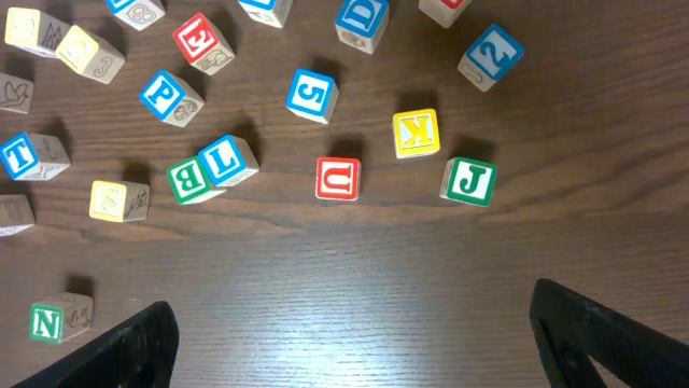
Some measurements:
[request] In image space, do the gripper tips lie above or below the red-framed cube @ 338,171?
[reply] Below.
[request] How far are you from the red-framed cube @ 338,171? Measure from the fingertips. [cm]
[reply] Approximately 16.7 cm.
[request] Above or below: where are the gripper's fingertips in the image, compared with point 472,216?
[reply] Below.
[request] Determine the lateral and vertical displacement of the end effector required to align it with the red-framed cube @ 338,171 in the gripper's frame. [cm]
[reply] 0.3 cm to the left, then 2.1 cm down.
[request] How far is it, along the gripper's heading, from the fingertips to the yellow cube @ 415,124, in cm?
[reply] Approximately 17.3 cm.
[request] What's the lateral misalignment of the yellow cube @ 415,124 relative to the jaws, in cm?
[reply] 5.1 cm to the right.
